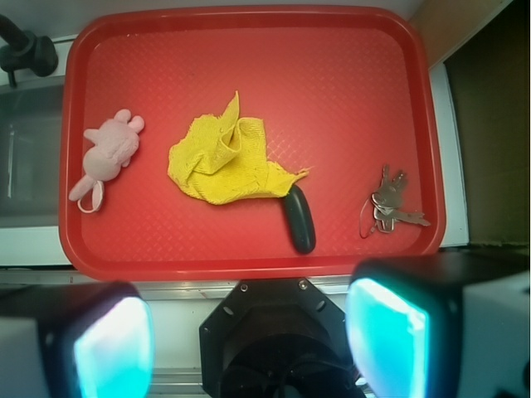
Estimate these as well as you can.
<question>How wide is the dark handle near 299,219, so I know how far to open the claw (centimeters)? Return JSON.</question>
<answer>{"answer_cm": 2.6}</answer>
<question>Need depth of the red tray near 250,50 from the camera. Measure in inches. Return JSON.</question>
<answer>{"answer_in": 12.3}</answer>
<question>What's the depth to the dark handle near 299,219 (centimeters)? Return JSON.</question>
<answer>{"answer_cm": 28.3}</answer>
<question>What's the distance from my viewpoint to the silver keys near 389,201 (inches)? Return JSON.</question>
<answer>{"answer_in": 11.4}</answer>
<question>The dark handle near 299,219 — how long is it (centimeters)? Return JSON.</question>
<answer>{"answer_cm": 7.2}</answer>
